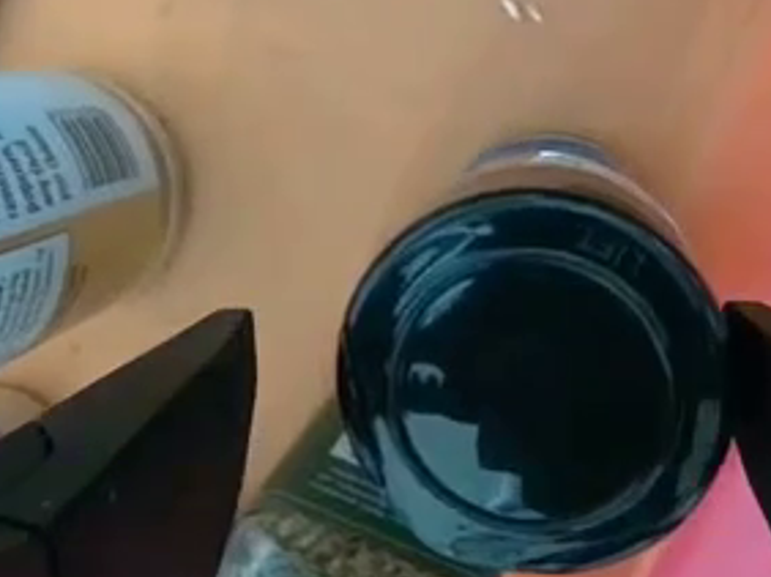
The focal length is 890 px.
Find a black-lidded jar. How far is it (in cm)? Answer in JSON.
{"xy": [534, 324], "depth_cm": 8.9}
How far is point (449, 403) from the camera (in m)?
0.091
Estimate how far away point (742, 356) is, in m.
0.100
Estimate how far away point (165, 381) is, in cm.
8.3
